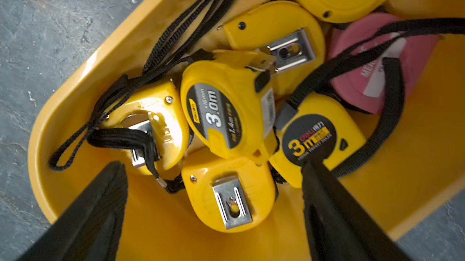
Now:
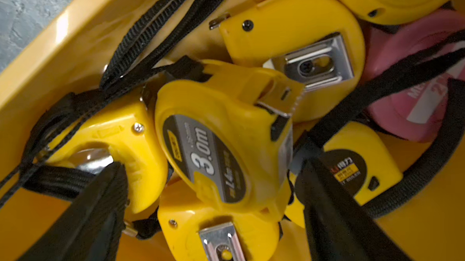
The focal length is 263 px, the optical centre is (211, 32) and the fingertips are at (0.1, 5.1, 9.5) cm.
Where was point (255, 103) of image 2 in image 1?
[244, 66]
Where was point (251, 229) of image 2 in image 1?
[252, 184]
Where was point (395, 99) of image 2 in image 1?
[352, 77]
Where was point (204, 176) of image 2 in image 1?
[215, 130]
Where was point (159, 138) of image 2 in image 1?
[183, 108]
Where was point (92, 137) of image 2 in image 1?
[138, 107]
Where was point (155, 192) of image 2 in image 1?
[180, 152]
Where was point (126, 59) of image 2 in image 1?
[160, 55]
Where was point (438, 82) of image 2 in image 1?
[381, 63]
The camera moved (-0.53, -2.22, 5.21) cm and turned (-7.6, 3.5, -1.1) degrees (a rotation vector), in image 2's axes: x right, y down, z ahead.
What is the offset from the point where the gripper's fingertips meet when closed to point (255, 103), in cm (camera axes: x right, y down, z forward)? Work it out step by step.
Same point in image 1: (244, 66)
Lens distortion: small
Without the rotation = (244, 66) rotated by (7.6, -3.5, 1.1) degrees = (227, 31)
Disparity in y = 31 - 103 = -72 px
Pixels from centre = 31 - 32 = -1 px
Depth = (focal length · move down - pixels from centre · move ahead) / disparity = (263 · (-2.22) - (-1) · 5.21) / (-72) = (-583.86 - (-5.21)) / (-72) = -578.65 / (-72) = 8.0 cm
Right of the camera ≈ 1.3 cm
Down from the camera ≈ 2.0 cm
Offset = (right, down, depth) - fingertips = (1.3, 2.0, 8.0) - (0.1, 5.1, 9.5) = (1.2, -3.1, -1.5) cm
Between the fingers? no
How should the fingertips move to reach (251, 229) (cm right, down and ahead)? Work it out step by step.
Same point in image 1: (252, 184)
Lens distortion: small
Without the rotation = (252, 184) rotated by (7.6, -3.5, 1.1) degrees = (231, 140)
Disparity in y = 140 - 229 = -89 px
Pixels from centre = 140 - 32 = 108 px
Depth = (focal length · move down - pixels from centre · move ahead) / disparity = (263 · (-2.22) - 108 · 5.21) / (-89) = (-583.86 - 562.68) / (-89) = -1146.54 / (-89) = 12.9 cm
Right of the camera ≈ 2.0 cm
Down from the camera ≈ 9.0 cm
Offset = (right, down, depth) - fingertips = (2.0, 9.0, 12.9) - (0.1, 5.1, 9.5) = (1.9, 3.9, 3.4) cm
Between the fingers? no
